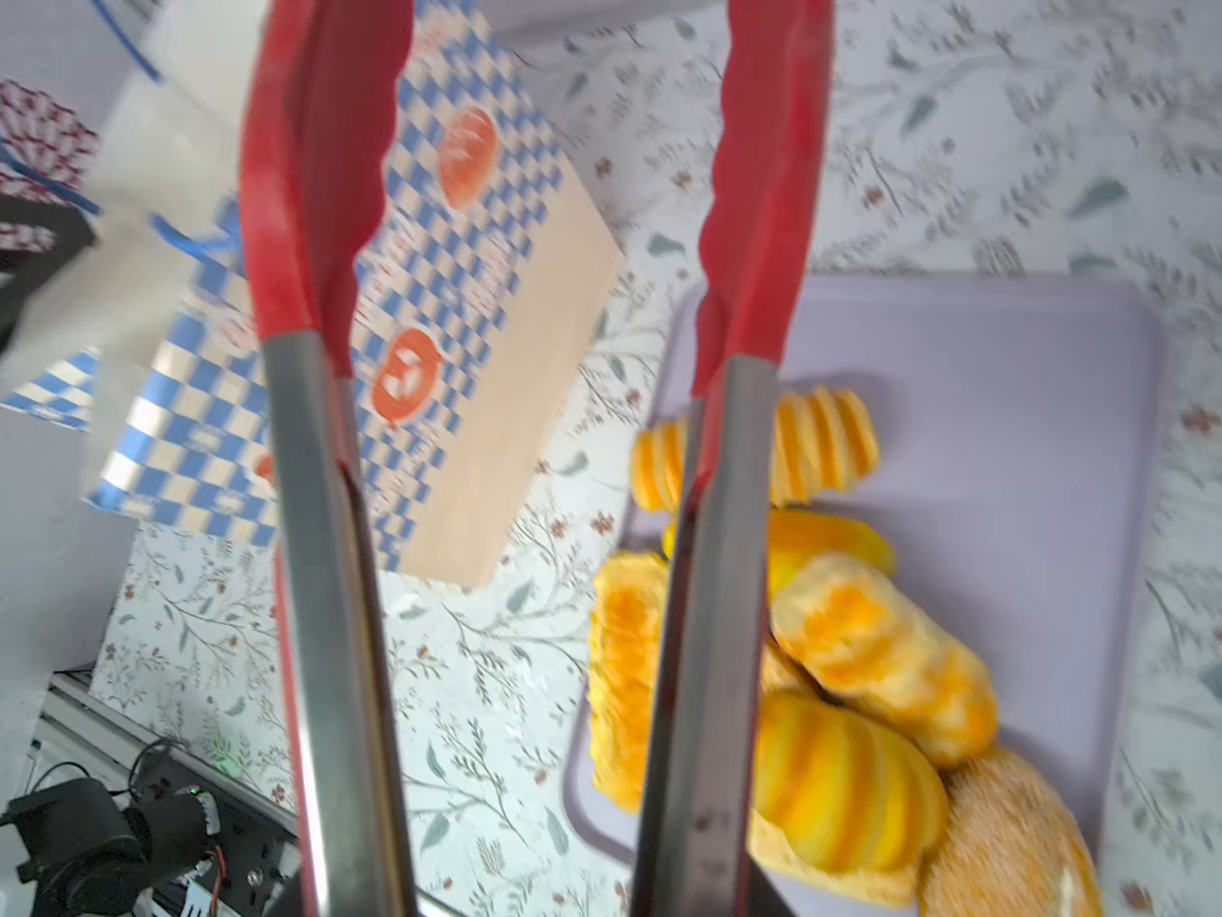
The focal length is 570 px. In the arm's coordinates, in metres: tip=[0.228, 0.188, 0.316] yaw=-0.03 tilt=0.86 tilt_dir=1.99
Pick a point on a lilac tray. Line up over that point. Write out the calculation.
Lilac tray: at (1003, 376)
Spot straight below the gripper: (744, 706)
Gap right in the image ≈ 0.164 m
Gap up in the image ≈ 0.174 m
Image right, in the arm's axes = (cos(yaw), sin(yaw)) = (cos(-0.03), sin(-0.03)) = (1.000, -0.030)
Image up, in the arm's axes = (-sin(yaw), cos(yaw)) = (0.030, 1.000)
Move = gap right × image right + gap up × image up = 0.164 × (1.000, -0.030) + 0.174 × (0.030, 1.000) = (0.169, 0.169) m
New position = tip + move = (0.228, 0.188) + (0.169, 0.169) = (0.397, 0.357) m
Distance to move = √(0.169² + 0.169²) = 0.239 m
Lined up before the move (within 0.02 m)? 0.239 ≥ 0.02, so no
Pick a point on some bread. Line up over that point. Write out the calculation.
Bread: at (1009, 898)
Spot straight below the gripper: (744, 706)
Gap right in the image ≈ 0.108 m
Gap up in the image ≈ -0.070 m
Image right, in the arm's axes = (cos(yaw), sin(yaw)) = (cos(-0.03), sin(-0.03)) = (1.000, -0.030)
Image up, in the arm's axes = (-sin(yaw), cos(yaw)) = (0.030, 1.000)
Move = gap right × image right + gap up × image up = 0.108 × (1.000, -0.030) + (-0.070) × (0.030, 1.000) = (0.106, -0.073) m
New position = tip + move = (0.228, 0.188) + (0.106, -0.073) = (0.334, 0.115) m
Distance to move = √(0.106² + (-0.073)²) = 0.129 m
Lined up before the move (within 0.02 m)? 0.129 ≥ 0.02, so no
